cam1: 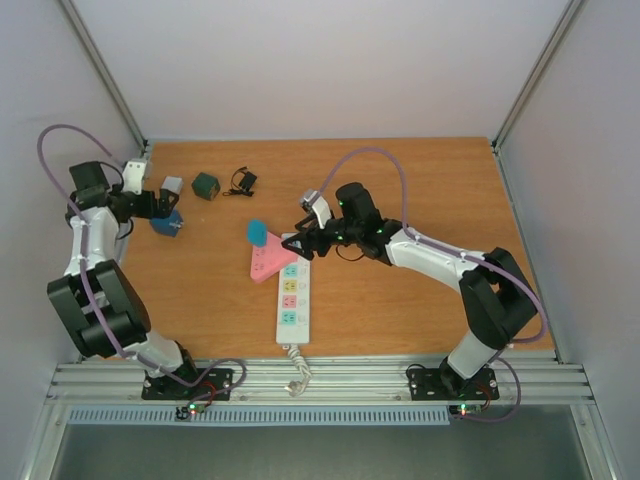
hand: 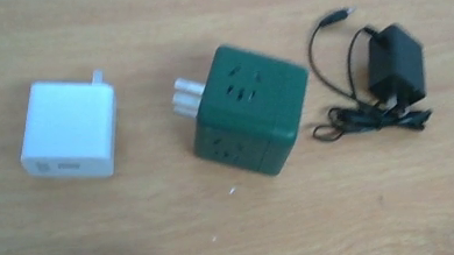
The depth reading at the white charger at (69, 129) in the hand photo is 26.5 centimetres.
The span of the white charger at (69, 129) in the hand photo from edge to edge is 5.0 centimetres.
